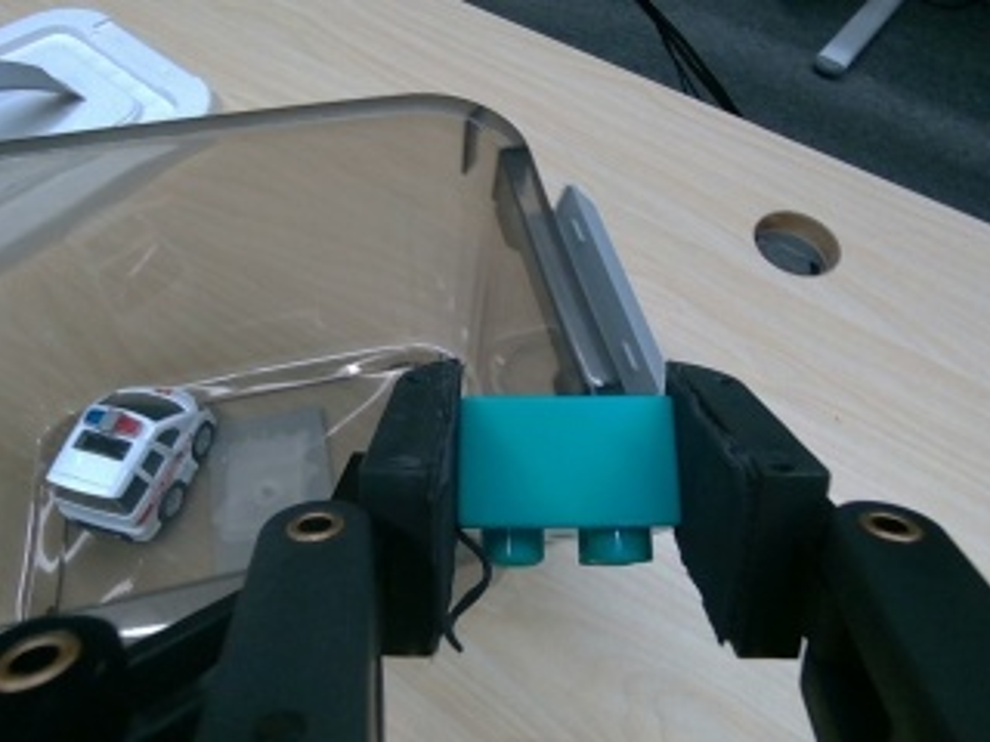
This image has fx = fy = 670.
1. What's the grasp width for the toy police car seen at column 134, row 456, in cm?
Somewhere near 4.7 cm.
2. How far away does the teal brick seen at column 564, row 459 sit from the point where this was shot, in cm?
It's 9.3 cm away.
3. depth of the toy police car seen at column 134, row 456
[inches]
I'd estimate 10.0 in.
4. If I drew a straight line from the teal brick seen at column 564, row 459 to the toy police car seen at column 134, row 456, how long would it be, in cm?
It's about 22.0 cm.
